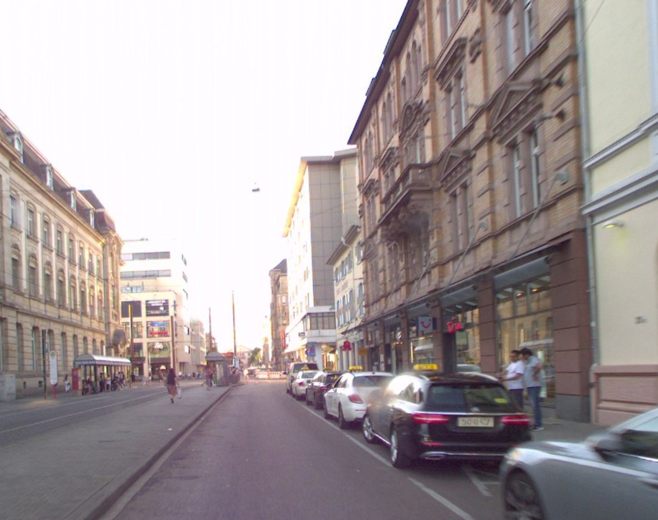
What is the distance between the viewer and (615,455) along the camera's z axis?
12.4 ft

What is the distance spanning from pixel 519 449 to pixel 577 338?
8.80 m

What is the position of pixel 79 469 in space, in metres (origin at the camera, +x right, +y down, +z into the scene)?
(-3.59, 2.92, 7.30)

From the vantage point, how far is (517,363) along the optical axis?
12.8 m

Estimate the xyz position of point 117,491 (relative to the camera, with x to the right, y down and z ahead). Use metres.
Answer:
(-2.57, 2.74, 6.20)

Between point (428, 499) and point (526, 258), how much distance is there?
27.3ft

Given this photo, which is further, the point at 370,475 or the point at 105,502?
the point at 370,475

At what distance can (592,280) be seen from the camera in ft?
42.4

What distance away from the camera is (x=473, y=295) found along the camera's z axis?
1877 centimetres

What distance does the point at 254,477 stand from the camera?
24.9ft

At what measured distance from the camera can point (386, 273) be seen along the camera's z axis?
100.0 ft

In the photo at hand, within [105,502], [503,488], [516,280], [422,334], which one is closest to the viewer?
[503,488]

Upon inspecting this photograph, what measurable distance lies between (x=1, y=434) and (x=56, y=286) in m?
37.3

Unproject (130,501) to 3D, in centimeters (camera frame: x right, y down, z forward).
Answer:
(-241, 286, 620)

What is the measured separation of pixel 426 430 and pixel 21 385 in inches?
1410

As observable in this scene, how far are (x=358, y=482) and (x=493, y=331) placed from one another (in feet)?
35.0

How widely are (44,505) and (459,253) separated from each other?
658 inches

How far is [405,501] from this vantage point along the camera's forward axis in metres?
6.33

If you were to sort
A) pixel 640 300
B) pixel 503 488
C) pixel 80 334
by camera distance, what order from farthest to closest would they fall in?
pixel 80 334 → pixel 640 300 → pixel 503 488

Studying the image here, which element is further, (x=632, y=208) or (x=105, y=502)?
(x=632, y=208)

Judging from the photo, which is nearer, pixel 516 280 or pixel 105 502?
pixel 105 502

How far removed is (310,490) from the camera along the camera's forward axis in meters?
6.92

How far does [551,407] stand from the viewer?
45.8 feet
